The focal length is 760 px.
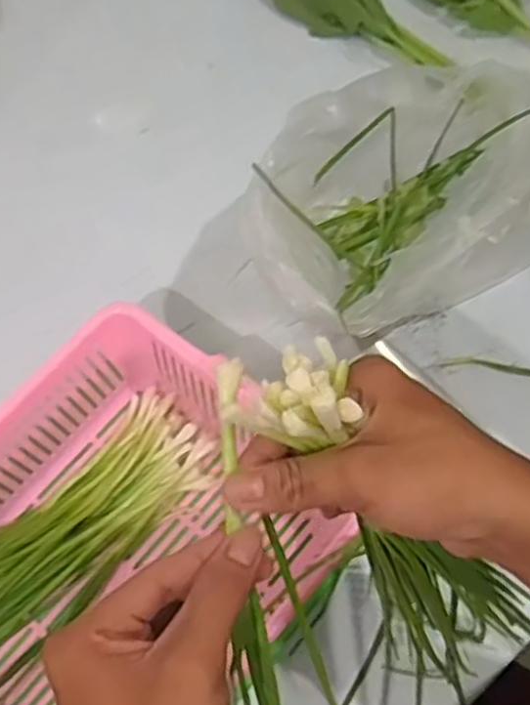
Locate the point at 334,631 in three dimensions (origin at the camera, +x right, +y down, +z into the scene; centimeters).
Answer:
(5.2, 20.7, 55.1)

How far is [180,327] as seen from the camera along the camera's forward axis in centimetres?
65.5

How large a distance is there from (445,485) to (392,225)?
38.9cm

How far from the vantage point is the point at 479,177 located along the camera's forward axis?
57.5cm

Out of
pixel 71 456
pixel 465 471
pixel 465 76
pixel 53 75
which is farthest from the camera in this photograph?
pixel 53 75

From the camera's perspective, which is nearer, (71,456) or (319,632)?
(319,632)

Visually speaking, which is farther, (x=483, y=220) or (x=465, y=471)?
(x=483, y=220)

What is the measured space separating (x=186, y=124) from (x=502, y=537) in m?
0.55

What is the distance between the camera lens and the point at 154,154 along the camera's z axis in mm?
730

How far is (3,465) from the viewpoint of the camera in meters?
0.57

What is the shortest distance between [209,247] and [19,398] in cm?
21.7

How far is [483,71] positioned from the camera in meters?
0.67

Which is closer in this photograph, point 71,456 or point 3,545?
point 3,545

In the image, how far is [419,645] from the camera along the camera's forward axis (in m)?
0.54

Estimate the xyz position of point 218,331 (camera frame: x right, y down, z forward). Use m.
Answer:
(-0.038, -0.017, 0.647)

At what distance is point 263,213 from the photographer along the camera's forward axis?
0.52 meters

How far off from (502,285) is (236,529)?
390 mm

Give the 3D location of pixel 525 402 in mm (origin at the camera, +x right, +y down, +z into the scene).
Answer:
(210, 40, 595)

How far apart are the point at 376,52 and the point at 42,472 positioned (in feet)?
1.62

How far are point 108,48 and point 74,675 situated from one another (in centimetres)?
64.5

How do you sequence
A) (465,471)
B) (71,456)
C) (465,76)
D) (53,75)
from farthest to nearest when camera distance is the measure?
(53,75) > (465,76) > (71,456) > (465,471)

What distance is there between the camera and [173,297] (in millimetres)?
657

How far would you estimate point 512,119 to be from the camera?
589 mm
